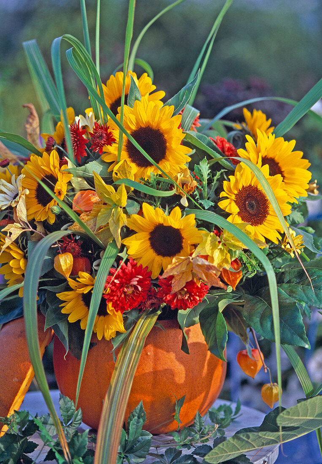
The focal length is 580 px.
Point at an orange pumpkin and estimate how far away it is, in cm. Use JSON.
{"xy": [148, 378], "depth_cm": 95.2}
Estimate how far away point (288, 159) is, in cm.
99.6
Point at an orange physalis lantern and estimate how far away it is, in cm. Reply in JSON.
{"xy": [232, 274], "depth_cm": 92.9}
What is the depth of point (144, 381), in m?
0.95
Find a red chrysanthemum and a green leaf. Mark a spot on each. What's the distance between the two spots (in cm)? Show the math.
Red chrysanthemum: pixel (127, 286), depth ~ 88.3 cm
Green leaf: pixel (265, 318), depth ~ 90.5 cm
Offset across the image ~ 22.1 cm
Depth offset = 90.5 - 88.3 = 2.2 cm
Straight-line distance = sqrt(offset across the image**2 + depth offset**2) = sqrt(22.1**2 + 2.2**2) = 22.2 cm
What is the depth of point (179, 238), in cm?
89.4
